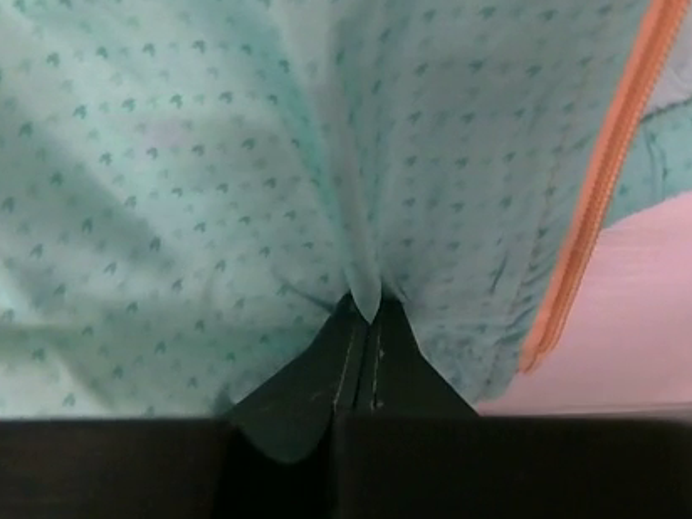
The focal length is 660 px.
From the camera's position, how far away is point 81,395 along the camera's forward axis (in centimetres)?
16.7

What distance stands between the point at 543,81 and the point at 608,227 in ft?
0.131

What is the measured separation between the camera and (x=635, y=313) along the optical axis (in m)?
0.156

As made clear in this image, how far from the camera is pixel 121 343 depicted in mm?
159

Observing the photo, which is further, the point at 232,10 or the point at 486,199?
the point at 486,199

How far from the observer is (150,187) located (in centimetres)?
13.5

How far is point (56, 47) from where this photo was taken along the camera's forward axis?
0.120 meters

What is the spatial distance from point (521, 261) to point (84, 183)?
0.093 metres

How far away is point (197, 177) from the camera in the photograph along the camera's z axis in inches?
5.26

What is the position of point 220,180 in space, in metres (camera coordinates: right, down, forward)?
(-0.025, -0.016, 0.134)

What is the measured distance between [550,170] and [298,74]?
54mm

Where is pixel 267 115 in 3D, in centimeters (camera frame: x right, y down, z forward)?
(-1.5, -2.7, 12.6)

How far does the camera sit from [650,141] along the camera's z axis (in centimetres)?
12.8

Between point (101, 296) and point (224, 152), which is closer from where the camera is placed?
point (224, 152)

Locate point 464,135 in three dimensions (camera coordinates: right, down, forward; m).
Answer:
(0.023, -0.024, 0.128)

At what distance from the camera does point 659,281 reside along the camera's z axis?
0.493ft

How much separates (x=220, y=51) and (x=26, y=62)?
35mm

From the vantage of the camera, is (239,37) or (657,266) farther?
(657,266)

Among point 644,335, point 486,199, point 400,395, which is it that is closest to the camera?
point 400,395

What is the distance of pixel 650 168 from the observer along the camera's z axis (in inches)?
5.18

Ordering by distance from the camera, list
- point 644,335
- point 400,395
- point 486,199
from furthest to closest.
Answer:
1. point 644,335
2. point 486,199
3. point 400,395

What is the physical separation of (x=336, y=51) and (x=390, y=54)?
0.034 ft

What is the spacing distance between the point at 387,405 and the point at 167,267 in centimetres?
7.8
